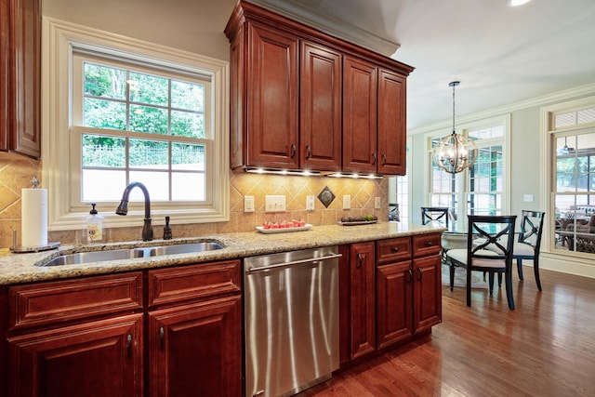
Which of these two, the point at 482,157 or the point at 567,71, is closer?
the point at 567,71

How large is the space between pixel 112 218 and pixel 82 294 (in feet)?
2.44

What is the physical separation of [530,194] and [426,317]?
382cm

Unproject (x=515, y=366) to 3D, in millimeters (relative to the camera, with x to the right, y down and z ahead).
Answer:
(1529, 1180, 1885)

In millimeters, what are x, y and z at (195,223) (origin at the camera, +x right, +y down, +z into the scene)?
(-744, 184, 1966)

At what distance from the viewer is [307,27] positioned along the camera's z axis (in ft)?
6.56

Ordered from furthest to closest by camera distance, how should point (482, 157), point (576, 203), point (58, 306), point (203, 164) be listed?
point (482, 157) → point (576, 203) → point (203, 164) → point (58, 306)

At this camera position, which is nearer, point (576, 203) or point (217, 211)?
point (217, 211)

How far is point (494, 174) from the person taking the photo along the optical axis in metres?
5.09

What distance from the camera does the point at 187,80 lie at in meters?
2.04

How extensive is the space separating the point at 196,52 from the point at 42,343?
75.2 inches

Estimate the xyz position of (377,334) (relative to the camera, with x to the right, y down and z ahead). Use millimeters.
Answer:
(578, 975, 1932)

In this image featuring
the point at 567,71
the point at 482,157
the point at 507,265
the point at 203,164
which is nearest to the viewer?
the point at 203,164

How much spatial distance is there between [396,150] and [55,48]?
2604mm

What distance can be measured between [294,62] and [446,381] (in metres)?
2.42

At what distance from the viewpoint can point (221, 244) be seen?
67.2 inches

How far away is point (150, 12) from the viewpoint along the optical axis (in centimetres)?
186

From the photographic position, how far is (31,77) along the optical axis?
4.77 feet

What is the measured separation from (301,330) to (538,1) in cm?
319

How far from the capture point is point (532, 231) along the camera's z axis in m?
3.71

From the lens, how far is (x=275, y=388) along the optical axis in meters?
1.54

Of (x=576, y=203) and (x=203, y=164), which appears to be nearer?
(x=203, y=164)

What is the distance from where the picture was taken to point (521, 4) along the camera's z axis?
225 centimetres
